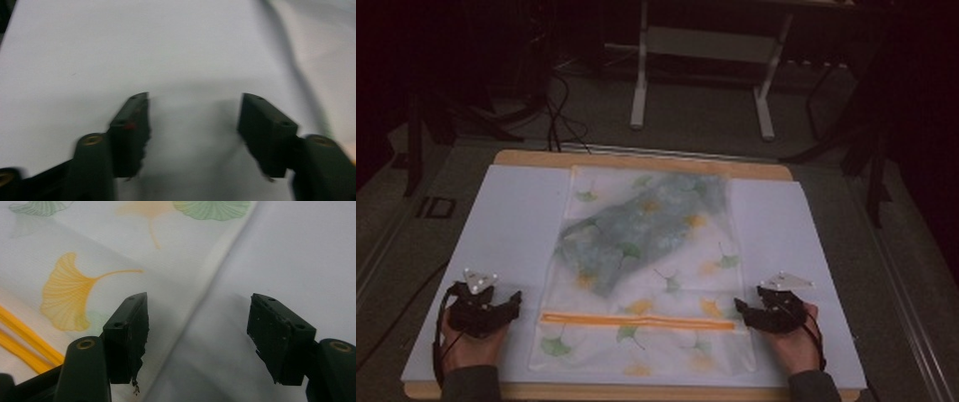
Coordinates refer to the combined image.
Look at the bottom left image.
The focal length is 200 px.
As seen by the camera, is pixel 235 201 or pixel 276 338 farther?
pixel 235 201

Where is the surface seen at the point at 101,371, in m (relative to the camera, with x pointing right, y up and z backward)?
(-0.021, -0.019, -0.054)

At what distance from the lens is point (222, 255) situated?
0.139 meters

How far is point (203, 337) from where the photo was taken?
0.329 ft

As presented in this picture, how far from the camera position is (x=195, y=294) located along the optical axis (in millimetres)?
127

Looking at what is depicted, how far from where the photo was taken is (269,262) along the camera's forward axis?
140mm

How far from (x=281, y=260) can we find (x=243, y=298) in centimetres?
4.5

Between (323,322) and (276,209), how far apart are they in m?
0.098

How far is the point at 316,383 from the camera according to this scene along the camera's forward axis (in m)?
0.062

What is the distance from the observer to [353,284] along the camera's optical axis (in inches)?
5.24

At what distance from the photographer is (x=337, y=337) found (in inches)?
4.66

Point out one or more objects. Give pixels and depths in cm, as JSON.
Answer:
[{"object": "orange strip", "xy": [28, 334], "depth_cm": 11.4}]

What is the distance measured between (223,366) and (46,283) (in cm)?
12.1

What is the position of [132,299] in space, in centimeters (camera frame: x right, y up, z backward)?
(-2.0, 0.1, -8.6)

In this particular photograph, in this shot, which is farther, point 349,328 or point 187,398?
point 349,328

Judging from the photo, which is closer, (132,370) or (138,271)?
(132,370)

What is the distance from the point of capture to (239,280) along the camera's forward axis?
133 mm

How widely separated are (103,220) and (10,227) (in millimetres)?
68
